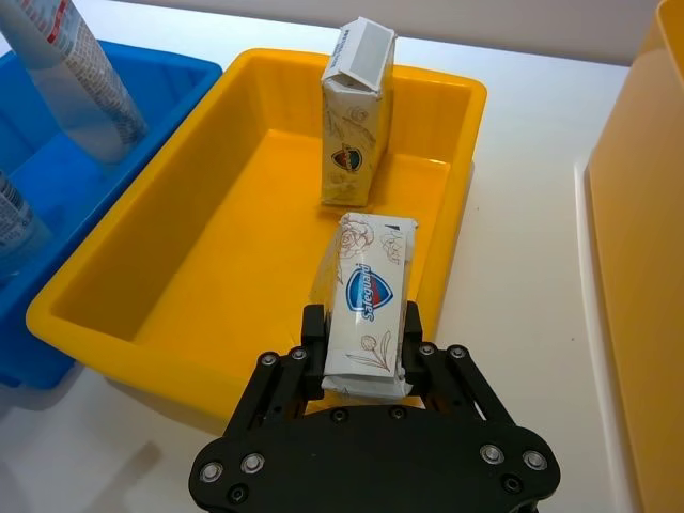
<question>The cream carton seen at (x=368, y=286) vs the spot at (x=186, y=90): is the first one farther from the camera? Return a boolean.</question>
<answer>false</answer>
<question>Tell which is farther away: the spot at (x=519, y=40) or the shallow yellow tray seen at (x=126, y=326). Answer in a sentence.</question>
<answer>Measured from the camera, the farther of the spot at (x=519, y=40) and the shallow yellow tray seen at (x=126, y=326) is the spot at (x=519, y=40).</answer>
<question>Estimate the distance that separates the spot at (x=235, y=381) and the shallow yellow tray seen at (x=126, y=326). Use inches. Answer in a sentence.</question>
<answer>From the spot at (x=235, y=381) to the shallow yellow tray seen at (x=126, y=326) it is 3.8 in.</answer>
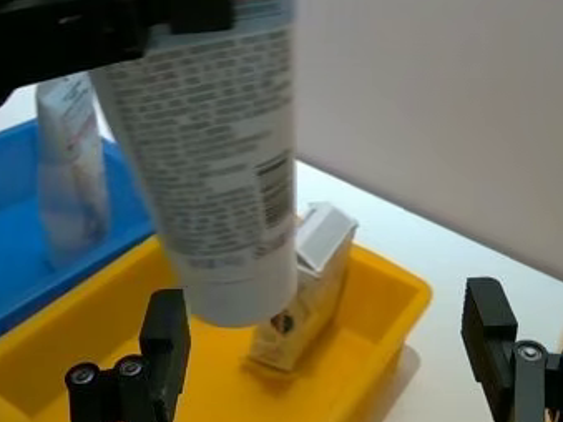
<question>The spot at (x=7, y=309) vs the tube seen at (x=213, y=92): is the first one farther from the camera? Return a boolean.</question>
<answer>true</answer>
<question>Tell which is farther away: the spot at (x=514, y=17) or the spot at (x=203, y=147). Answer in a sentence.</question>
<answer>Measured from the camera, the farther of the spot at (x=514, y=17) and the spot at (x=203, y=147) is the spot at (x=514, y=17).</answer>
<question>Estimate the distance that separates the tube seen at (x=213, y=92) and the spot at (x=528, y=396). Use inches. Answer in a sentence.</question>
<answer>From the tube seen at (x=213, y=92) to the spot at (x=528, y=396) it is 4.4 in.</answer>
